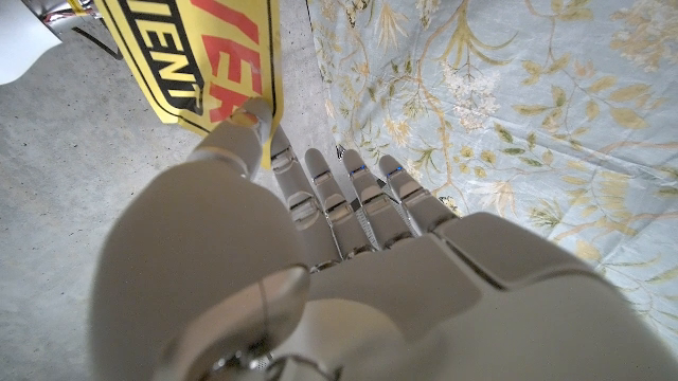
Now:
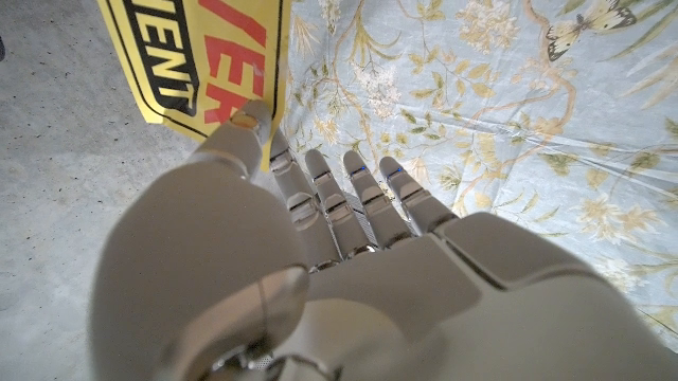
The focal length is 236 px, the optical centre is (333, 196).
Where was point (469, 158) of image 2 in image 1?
[581, 198]
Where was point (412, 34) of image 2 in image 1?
[534, 36]
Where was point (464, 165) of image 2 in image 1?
[570, 205]
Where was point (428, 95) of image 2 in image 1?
[538, 113]
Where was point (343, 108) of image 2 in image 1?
[421, 111]
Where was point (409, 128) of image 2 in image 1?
[501, 147]
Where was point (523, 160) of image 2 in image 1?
[672, 219]
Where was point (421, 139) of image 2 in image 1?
[514, 161]
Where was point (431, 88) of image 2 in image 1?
[546, 105]
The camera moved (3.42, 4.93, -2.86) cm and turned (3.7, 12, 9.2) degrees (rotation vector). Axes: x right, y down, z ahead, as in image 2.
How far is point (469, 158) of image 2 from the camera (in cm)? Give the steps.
Same point in image 1: (581, 198)
Lens distortion: small
With the camera's turn undone = (581, 198) rotated by (-3.7, -12, -9.2) degrees = (493, 182)
Disparity in x = 493 − 469 = 24 px
Pixels from centre = 493 − 333 = 160 px
Depth = (focal length × move right − pixels from centre × move ahead) / disparity = (236 × 3.42 − 160 × (-2.86)) / 24 = (807.12 − (-457.6)) / 24 = 1264.72 / 24 = 52.7 cm
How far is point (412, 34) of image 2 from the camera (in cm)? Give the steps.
Same point in image 1: (534, 36)
Lens distortion: small, but non-square pixels can throw off triangulation
Estimated depth ≈ 45.7 cm
